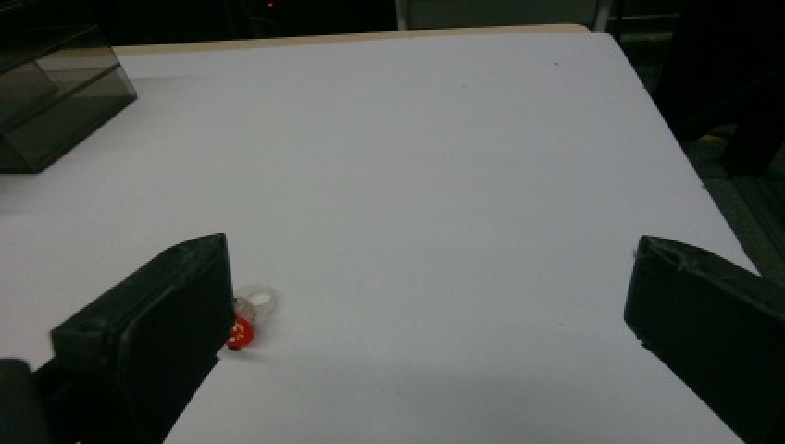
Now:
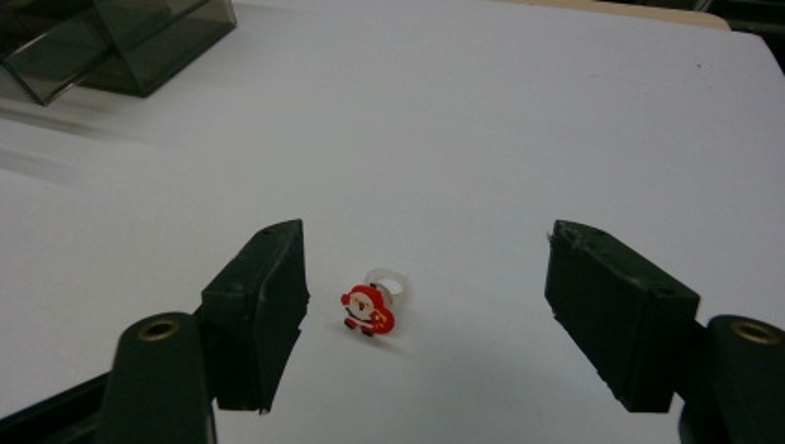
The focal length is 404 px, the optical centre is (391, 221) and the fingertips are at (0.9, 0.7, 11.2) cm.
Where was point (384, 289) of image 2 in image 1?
[245, 301]
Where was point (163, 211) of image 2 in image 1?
[43, 274]
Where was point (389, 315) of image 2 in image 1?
[246, 324]
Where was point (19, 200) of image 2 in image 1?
out of view
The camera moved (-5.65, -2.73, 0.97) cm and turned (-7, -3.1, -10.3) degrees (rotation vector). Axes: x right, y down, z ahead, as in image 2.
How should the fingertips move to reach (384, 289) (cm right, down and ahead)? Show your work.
Same point in image 1: (245, 301)
Lens distortion: small
Without the rotation = (245, 301) rotated by (7, 3.1, 10.3) degrees = (264, 225)
Disparity in x = 264 - 384 = -120 px
Pixels from centre = 264 - 391 = -127 px
Depth = (focal length * move right - pixels from centre * move ahead) / disparity = (404 * (-5.65) - (-127) * 0.97) / (-120) = (-2282.6 - (-123.19)) / (-120) = -2159.41 / (-120) = 18.0 cm
Right of the camera = (x - centre x) * depth / focal length = (384 - 391) * 18.0 / 404 = -0.3 cm
Down from the camera = (y - centre y) * depth / focal length = (289 - 221) * 18.0 / 404 = 3.0 cm
Offset = (right, down, depth) - fingertips = (-0.3, 3.0, 18.0) - (0.9, 0.7, 11.2) = (-1.2, 2.3, 6.8) cm
Is that point where the fingertips would close? no
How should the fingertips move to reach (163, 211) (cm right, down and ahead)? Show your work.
Same point in image 1: (43, 274)
Lens distortion: small
Without the rotation = (43, 274) rotated by (7, 3.1, 10.3) degrees = (80, 165)
Disparity in x = 80 - 163 = -83 px
Pixels from centre = 80 - 391 = -311 px
Depth = (focal length * move right - pixels from centre * move ahead) / disparity = (404 * (-5.65) - (-311) * 0.97) / (-83) = (-2282.6 - (-301.67)) / (-83) = -1980.93 / (-83) = 23.9 cm
Right of the camera = (x - centre x) * depth / focal length = (163 - 391) * 23.9 / 404 = -13.5 cm
Down from the camera = (y - centre y) * depth / focal length = (211 - 221) * 23.9 / 404 = -0.6 cm
Offset = (right, down, depth) - fingertips = (-13.5, -0.6, 23.9) - (0.9, 0.7, 11.2) = (-14.4, -1.3, 12.7) cm
Is that point where the fingertips would close? no
